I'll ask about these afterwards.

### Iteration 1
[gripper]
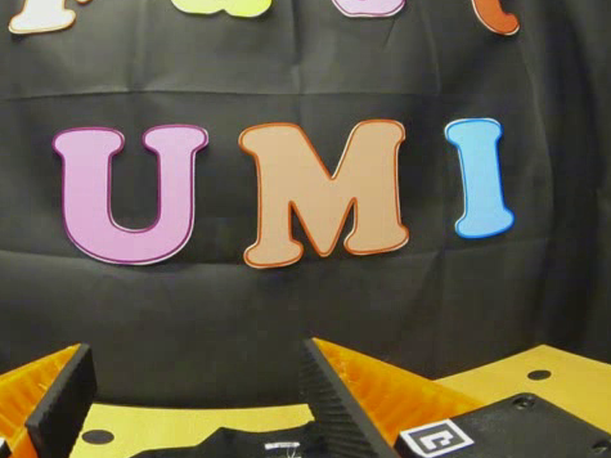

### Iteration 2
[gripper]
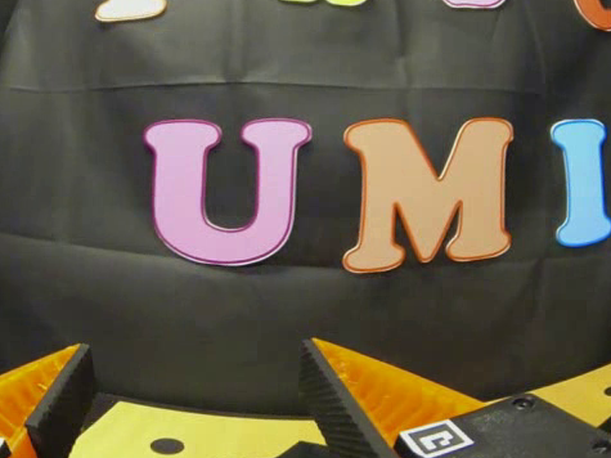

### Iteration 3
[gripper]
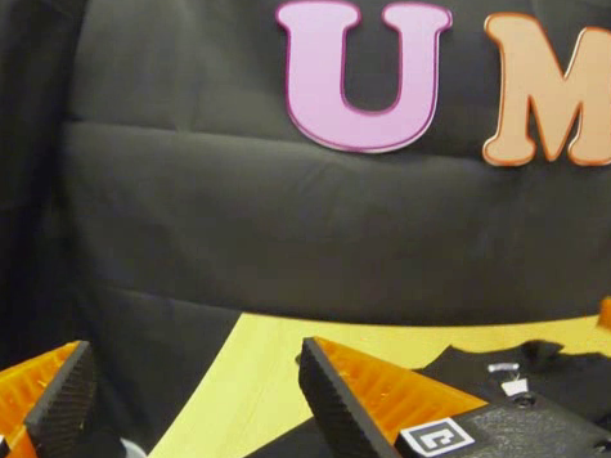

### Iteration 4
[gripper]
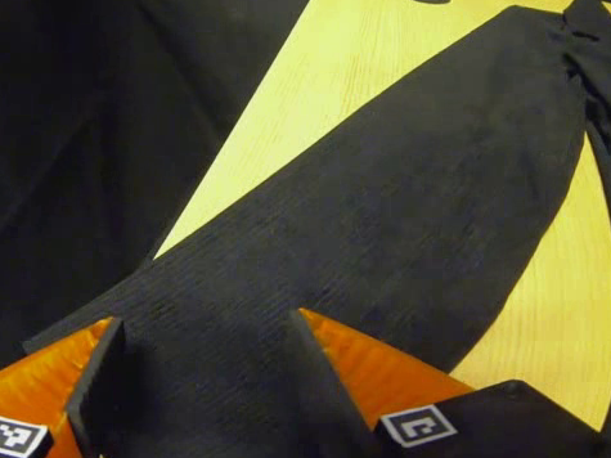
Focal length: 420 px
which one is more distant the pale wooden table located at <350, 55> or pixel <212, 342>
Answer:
the pale wooden table located at <350, 55>
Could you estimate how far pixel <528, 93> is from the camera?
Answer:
25.0 centimeters
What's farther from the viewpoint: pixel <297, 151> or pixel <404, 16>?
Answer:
pixel <404, 16>
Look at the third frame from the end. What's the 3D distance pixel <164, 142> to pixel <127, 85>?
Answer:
17.5 centimeters
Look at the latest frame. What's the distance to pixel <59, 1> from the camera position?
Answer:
41.1 centimeters
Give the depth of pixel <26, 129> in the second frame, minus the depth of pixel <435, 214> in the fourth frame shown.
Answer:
53.3 centimeters
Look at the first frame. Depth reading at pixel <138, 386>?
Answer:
69.9 centimeters
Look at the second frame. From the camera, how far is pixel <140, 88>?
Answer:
73.2 centimeters
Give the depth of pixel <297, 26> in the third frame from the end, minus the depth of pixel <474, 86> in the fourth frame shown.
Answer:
47.8 centimeters
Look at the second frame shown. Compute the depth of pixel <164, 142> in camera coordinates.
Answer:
72.4 centimeters
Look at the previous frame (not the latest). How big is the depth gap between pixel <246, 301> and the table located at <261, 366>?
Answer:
21.9 centimeters
